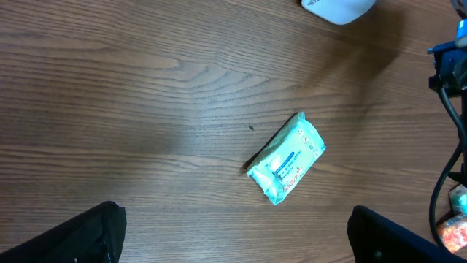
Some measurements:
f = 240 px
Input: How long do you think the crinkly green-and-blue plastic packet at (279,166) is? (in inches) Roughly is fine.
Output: 5 inches
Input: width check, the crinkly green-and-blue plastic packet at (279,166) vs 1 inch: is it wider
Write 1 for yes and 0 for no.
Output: 1
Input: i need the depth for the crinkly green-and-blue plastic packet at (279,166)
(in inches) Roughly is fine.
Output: 13 inches
